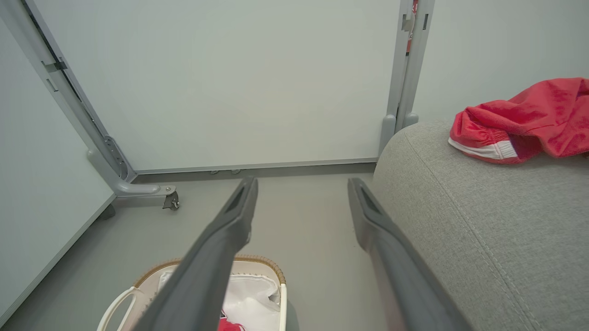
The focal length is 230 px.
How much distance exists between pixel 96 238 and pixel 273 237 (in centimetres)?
59.1

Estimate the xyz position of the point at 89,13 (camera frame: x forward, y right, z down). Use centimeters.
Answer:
(56.5, -54.2, -40.4)

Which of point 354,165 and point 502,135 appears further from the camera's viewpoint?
point 354,165

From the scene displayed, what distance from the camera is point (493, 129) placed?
0.285 metres

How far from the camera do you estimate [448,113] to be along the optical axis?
0.681m

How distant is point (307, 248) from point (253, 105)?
45.1cm

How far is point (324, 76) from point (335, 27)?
12.3 centimetres

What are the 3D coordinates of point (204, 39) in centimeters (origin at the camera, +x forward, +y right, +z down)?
(59.9, -23.7, -33.8)

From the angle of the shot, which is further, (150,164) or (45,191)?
(150,164)

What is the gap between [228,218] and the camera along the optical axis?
84 mm

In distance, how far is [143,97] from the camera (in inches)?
27.51

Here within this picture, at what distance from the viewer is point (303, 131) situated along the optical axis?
742 millimetres

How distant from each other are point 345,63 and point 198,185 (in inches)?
27.03

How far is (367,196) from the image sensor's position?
9.4 centimetres

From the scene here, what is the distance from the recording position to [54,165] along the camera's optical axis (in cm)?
57.8

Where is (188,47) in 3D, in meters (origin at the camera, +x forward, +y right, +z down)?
(0.611, -0.287, -0.322)

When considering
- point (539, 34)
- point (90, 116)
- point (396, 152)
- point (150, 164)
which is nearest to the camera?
point (396, 152)

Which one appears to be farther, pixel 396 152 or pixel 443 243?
pixel 396 152

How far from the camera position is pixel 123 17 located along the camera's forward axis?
1.871 feet

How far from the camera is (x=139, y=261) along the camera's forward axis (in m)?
0.632

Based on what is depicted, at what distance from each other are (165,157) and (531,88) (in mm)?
962

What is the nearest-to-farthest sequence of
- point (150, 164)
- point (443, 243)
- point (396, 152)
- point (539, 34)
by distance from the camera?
point (443, 243) → point (396, 152) → point (539, 34) → point (150, 164)

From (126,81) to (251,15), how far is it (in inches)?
17.06
